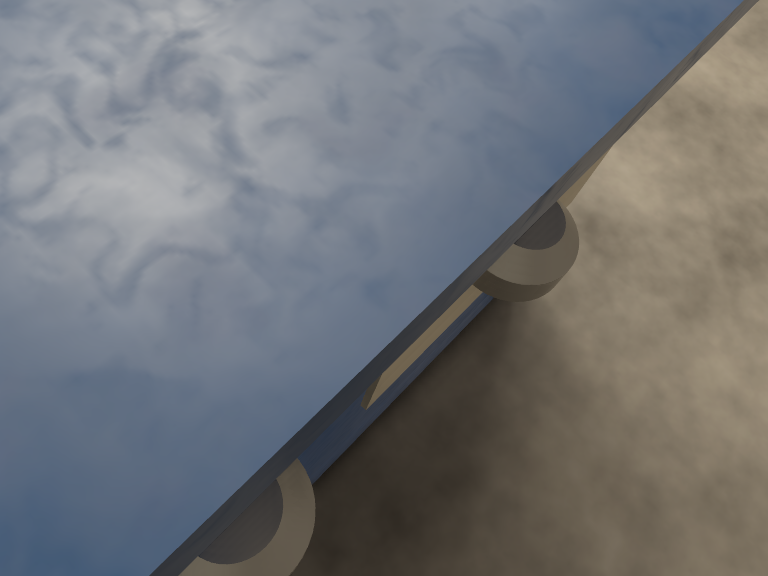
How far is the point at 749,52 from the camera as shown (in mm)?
1624

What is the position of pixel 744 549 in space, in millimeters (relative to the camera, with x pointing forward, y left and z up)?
(1041, -595, -431)

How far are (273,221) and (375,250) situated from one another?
0.043 metres

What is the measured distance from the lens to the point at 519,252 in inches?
18.82

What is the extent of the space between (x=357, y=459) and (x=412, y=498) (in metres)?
0.106

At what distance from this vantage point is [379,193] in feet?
0.890

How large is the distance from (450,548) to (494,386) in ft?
0.916

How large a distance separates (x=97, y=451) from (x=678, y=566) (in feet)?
3.477

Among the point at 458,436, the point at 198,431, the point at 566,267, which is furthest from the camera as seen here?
the point at 458,436

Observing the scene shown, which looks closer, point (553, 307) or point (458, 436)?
point (458, 436)

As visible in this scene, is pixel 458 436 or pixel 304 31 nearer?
pixel 304 31

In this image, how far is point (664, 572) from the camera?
100.5cm

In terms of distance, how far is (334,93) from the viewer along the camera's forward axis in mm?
293

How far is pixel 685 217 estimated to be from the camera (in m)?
1.342

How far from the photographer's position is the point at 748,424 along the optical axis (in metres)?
1.145

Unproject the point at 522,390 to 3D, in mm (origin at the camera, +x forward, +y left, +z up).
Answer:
(1108, -243, -180)

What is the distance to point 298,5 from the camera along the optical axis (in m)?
0.315

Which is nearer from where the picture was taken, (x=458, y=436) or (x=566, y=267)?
(x=566, y=267)

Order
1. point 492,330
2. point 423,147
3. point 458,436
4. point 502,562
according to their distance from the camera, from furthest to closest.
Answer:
1. point 492,330
2. point 458,436
3. point 502,562
4. point 423,147

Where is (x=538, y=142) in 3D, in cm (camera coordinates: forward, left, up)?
(29.8, -7.3, 6.9)

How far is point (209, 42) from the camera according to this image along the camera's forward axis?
29.5 cm

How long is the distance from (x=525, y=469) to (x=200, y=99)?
913 mm

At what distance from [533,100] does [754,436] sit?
3.539 feet
